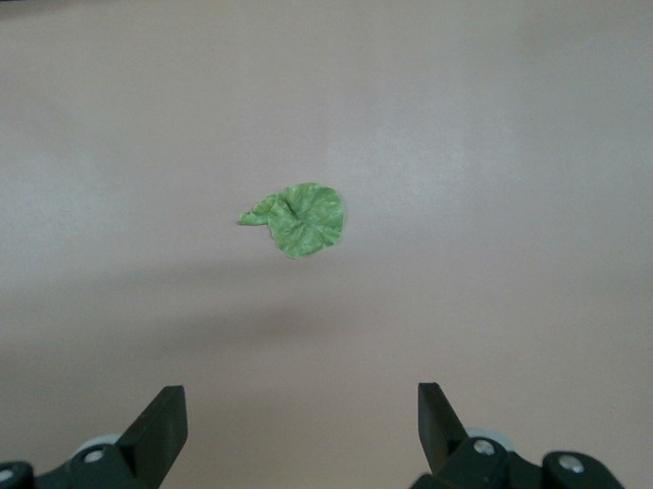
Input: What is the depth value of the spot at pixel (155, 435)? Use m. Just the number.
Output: 0.123
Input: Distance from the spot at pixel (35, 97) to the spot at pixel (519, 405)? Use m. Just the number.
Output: 0.856
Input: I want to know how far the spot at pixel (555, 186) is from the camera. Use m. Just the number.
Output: 0.571
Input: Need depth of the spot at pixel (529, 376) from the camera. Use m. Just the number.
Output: 0.594
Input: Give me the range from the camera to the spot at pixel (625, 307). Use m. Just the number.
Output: 0.583
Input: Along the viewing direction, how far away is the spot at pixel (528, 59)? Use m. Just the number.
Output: 0.557
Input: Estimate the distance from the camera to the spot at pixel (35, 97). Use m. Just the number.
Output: 0.571
